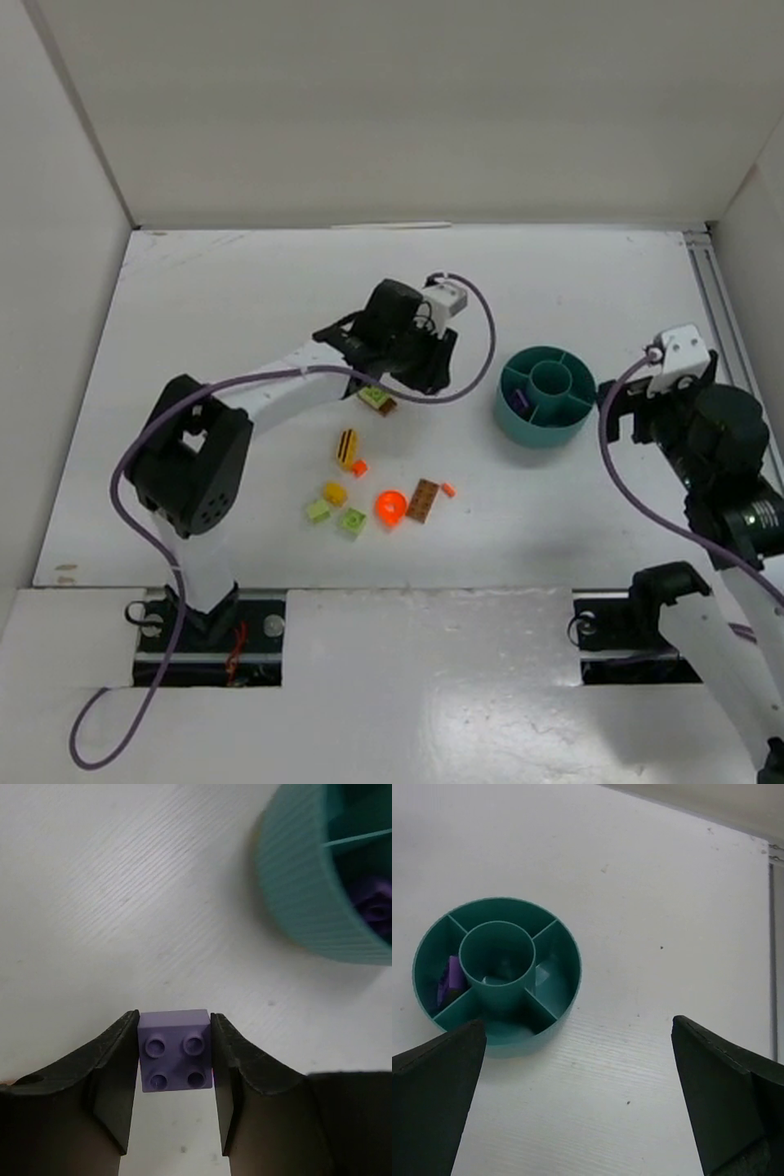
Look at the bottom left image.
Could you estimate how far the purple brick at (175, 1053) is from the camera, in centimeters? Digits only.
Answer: 13.1
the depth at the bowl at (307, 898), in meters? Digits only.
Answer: 0.171
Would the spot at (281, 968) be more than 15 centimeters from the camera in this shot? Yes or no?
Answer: yes
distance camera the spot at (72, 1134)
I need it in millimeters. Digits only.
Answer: 61
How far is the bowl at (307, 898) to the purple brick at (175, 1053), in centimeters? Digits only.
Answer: 10.8
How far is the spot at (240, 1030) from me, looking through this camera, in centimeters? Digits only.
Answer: 24.3
